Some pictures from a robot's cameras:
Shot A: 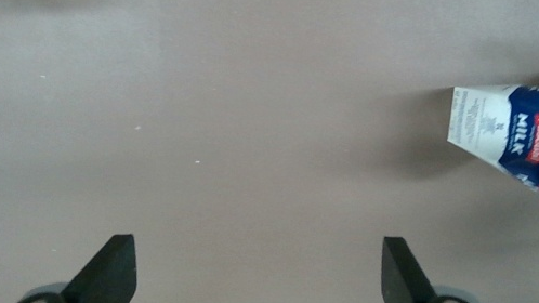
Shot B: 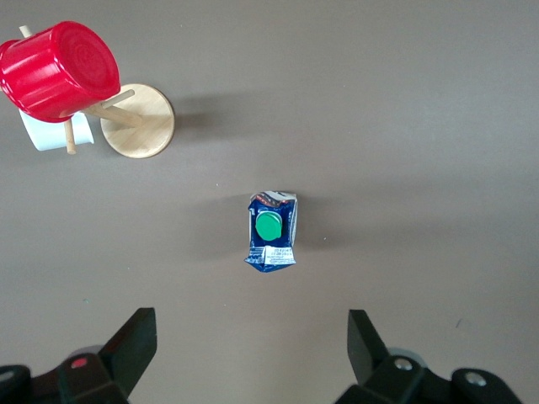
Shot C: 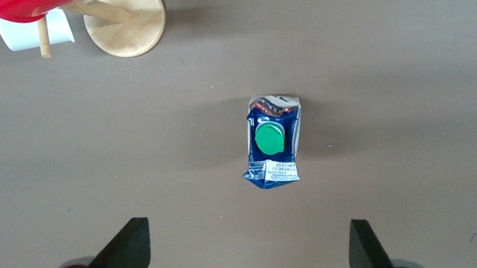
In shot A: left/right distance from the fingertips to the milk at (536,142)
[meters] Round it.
right by 0.24 m
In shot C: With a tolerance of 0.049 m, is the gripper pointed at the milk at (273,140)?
yes
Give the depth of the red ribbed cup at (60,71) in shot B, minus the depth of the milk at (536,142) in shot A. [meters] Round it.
-0.12 m
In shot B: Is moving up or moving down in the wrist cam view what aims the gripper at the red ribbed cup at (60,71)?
up
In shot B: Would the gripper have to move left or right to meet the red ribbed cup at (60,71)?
left
